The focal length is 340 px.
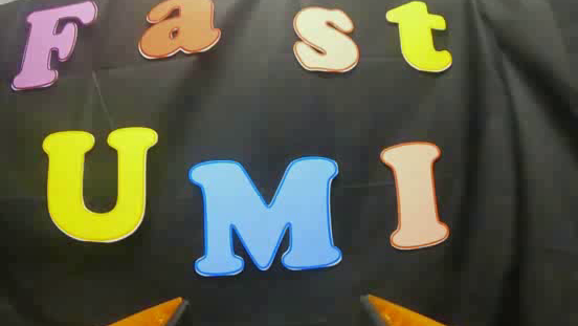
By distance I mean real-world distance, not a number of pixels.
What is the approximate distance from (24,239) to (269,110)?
801mm

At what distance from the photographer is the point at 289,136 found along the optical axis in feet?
2.786

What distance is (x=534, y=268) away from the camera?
746mm

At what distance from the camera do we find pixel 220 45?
0.881 m

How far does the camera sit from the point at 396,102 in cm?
89.7

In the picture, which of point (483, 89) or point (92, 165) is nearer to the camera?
point (92, 165)

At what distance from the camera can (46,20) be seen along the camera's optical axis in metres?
0.845

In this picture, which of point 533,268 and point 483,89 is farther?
point 483,89

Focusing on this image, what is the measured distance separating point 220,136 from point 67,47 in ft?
1.982

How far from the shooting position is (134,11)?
34.77 inches

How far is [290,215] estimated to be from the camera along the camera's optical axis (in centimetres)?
80.9

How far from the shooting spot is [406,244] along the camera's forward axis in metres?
0.838

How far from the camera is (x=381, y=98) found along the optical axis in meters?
0.894

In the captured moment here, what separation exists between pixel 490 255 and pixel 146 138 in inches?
39.42

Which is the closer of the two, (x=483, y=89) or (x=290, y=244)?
(x=290, y=244)

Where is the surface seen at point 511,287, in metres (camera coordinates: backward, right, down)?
(-0.788, 0.655, 0.412)

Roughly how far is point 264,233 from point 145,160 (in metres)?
0.356

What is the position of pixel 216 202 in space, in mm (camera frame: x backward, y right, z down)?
(-796, -172, 108)

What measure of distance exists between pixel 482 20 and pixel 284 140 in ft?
2.827

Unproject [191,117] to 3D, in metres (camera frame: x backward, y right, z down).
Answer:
(-0.833, -0.246, -0.131)

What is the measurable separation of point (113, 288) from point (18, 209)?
1.261ft
